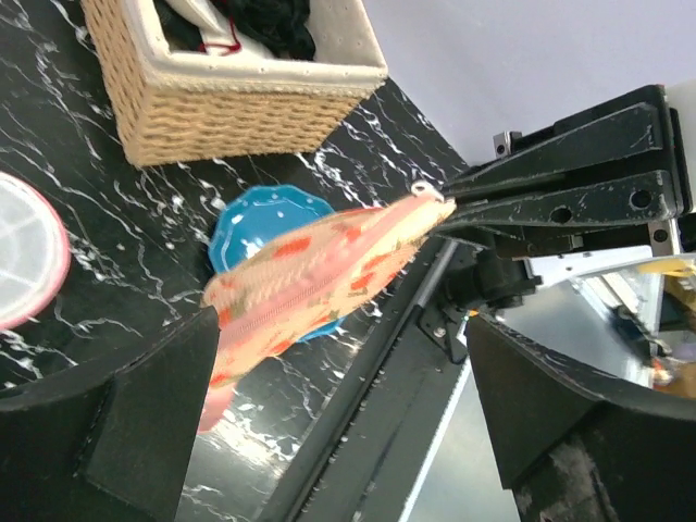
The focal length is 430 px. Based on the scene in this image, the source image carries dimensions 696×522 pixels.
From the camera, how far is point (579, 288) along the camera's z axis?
0.876 metres

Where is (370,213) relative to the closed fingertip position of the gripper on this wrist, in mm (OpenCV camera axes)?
(11, -42, 39)

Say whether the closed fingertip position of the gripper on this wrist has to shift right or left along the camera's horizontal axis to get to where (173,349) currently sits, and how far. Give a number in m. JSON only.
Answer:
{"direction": "left", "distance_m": 0.043}

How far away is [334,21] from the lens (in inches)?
19.99

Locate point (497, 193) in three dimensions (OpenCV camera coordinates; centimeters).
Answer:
(7.5, -3.6, 21.3)

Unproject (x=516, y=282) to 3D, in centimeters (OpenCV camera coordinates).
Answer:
(21.7, 2.2, 55.0)

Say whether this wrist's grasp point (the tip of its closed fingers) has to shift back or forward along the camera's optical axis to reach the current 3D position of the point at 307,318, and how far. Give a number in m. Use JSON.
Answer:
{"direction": "forward", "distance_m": 0.035}

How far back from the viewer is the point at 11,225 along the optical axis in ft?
1.259

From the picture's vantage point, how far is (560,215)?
20.4 centimetres

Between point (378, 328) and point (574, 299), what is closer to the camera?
point (378, 328)

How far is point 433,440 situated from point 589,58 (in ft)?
2.002

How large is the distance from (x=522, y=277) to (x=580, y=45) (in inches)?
14.82

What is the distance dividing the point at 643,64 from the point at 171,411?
2.524 ft

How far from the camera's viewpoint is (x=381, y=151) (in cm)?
68.4

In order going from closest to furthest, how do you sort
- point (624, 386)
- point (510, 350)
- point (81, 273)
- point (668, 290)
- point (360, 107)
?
point (624, 386) < point (510, 350) < point (81, 273) < point (360, 107) < point (668, 290)

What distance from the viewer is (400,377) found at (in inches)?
22.57

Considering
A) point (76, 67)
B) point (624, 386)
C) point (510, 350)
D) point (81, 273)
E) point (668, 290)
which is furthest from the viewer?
point (668, 290)

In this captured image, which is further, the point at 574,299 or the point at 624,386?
the point at 574,299

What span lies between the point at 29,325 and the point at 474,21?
0.719m

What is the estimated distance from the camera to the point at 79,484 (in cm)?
7.1

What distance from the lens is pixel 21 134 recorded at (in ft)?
1.375

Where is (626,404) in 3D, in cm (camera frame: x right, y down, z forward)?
(4.6, 2.3, 6.9)

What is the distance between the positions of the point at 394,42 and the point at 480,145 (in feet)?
0.812

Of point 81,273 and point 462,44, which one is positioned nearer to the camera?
point 81,273

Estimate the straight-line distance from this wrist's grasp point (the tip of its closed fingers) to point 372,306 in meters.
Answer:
0.440

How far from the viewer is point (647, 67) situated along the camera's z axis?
61.4 centimetres

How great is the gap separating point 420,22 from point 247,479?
2.362 feet
